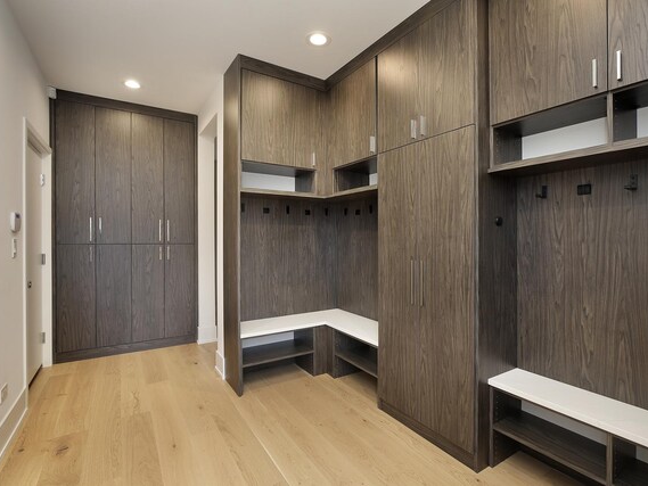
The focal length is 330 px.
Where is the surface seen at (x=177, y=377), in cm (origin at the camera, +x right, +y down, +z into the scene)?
(-136, 125, 313)

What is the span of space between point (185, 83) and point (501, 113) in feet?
9.32

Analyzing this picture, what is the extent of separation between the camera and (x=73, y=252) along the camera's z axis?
350 cm

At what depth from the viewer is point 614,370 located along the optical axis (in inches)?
64.7

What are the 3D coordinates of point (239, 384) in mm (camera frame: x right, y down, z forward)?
(-683, 1154, 2736)

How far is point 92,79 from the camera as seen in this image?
3.16m

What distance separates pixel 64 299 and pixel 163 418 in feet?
6.29

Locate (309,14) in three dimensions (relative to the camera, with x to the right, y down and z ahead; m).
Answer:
(-0.09, -1.51, 2.19)

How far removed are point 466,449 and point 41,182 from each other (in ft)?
13.6

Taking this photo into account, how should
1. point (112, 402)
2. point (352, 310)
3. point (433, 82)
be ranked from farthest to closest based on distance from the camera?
1. point (352, 310)
2. point (112, 402)
3. point (433, 82)

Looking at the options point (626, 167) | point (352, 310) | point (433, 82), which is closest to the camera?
point (626, 167)

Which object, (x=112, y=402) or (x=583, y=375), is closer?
(x=583, y=375)

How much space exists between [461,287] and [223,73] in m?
2.72

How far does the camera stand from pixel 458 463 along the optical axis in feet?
6.16

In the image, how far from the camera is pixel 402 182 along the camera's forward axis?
2269 millimetres

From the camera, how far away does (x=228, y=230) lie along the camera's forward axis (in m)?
2.94

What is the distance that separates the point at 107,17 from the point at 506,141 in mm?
2678

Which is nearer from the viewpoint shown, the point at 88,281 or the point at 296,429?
the point at 296,429

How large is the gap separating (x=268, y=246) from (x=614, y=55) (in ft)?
9.12

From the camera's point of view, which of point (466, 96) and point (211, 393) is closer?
point (466, 96)

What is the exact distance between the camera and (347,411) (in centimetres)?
249

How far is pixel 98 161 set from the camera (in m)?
3.61

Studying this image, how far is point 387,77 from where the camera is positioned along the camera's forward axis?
240cm
